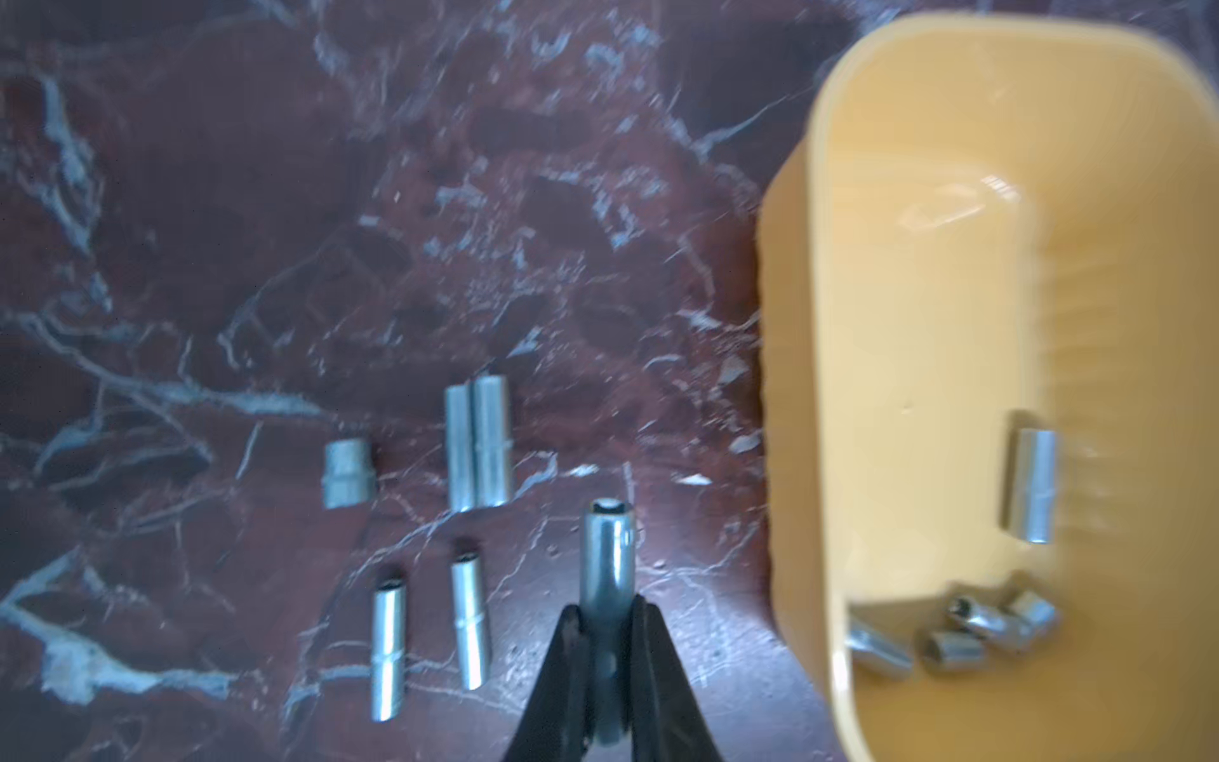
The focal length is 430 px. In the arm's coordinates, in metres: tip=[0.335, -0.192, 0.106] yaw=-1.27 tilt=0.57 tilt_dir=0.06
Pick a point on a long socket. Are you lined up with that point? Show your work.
Long socket: pixel (387, 675)
Spot straight below the gripper: (608, 620)
Gap right in the image: about -0.073 m
Gap up in the image: about -0.051 m
Image right, in the arm's axes = (cos(yaw), sin(yaw)) = (cos(-1.27), sin(-1.27)) = (0.296, -0.955)
Image up, in the arm's axes = (-sin(yaw), cos(yaw)) = (0.955, 0.296)
Move = gap right * image right + gap up * image up = -0.073 * (0.296, -0.955) + (-0.051) * (0.955, 0.296) = (-0.070, 0.055) m
Goal = tip + move = (0.335, -0.192) + (-0.070, 0.055) = (0.265, -0.137) m
Distance to move = sqrt((-0.070)^2 + 0.055^2) = 0.089 m
Lined up (within 0.02 m)? 0.089 >= 0.02, so no
